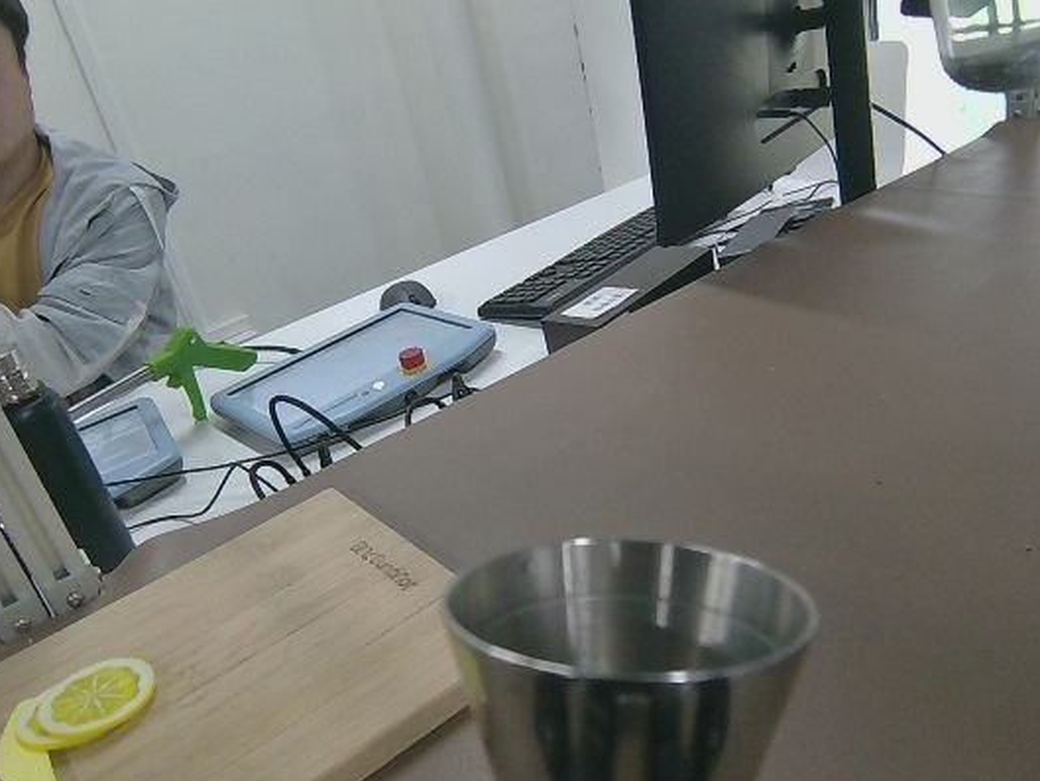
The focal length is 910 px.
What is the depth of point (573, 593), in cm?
13.6
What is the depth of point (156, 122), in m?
2.343
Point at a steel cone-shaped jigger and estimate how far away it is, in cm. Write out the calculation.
Pixel: (584, 719)
Endpoints: (474, 718), (777, 718)
Apparent size = 777 - 474 = 303 px
Physical size ~ 3.5 cm
Distance from the camera = focal length * physical size / apparent size = 910 * 3.5 / 303 = 10.5 cm
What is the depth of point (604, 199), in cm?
163.3
